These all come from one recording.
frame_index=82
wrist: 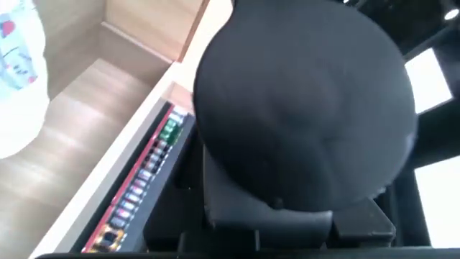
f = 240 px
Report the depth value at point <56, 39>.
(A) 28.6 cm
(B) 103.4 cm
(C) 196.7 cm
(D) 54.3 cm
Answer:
D
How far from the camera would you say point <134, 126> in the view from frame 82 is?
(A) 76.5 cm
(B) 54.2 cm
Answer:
B
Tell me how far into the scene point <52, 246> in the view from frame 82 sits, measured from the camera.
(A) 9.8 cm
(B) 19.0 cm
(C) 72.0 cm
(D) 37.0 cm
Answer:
D
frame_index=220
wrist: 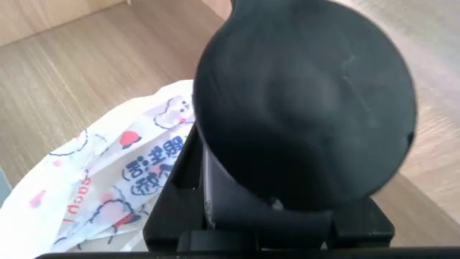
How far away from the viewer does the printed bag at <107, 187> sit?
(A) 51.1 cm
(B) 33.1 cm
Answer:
B
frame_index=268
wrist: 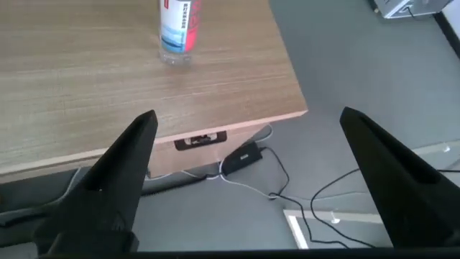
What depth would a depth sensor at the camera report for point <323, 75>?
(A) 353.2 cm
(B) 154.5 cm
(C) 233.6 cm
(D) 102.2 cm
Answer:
B
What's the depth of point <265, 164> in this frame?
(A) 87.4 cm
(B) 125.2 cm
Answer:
B
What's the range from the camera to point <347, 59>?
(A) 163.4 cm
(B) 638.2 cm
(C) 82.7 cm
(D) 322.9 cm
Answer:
A
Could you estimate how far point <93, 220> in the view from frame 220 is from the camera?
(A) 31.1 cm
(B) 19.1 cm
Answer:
A
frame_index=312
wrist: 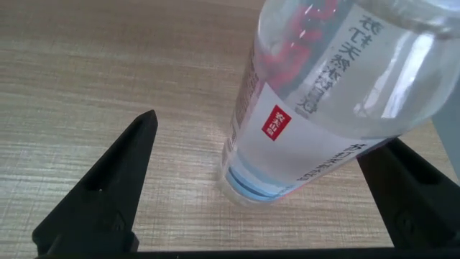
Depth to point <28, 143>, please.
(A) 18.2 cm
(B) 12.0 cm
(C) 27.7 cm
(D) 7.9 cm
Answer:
A
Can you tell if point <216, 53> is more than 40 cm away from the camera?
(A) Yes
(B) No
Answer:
B
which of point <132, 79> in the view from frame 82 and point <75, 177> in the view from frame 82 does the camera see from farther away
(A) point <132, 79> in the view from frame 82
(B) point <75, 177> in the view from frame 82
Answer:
A
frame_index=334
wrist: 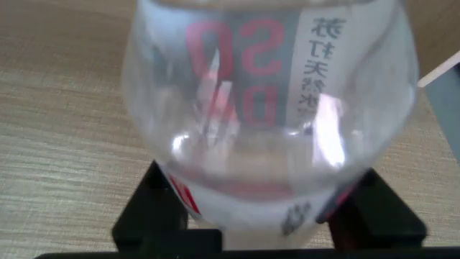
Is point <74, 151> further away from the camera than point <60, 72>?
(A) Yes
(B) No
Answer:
B
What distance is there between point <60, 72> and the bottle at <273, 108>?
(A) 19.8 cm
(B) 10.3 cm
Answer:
A
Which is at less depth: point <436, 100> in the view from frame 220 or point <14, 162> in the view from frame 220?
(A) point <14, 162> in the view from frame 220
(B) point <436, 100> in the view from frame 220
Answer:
B
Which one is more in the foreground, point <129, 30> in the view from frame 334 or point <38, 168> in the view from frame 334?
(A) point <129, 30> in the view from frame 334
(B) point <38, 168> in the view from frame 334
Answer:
B
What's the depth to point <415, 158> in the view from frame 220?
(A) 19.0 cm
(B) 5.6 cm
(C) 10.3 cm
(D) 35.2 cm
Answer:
D
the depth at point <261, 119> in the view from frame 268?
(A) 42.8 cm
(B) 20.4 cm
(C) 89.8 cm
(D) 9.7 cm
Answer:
A
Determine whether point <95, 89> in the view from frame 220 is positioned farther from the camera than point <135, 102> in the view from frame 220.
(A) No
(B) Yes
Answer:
B
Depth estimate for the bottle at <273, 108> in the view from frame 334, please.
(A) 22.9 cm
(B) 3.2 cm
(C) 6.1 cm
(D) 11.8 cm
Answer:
A
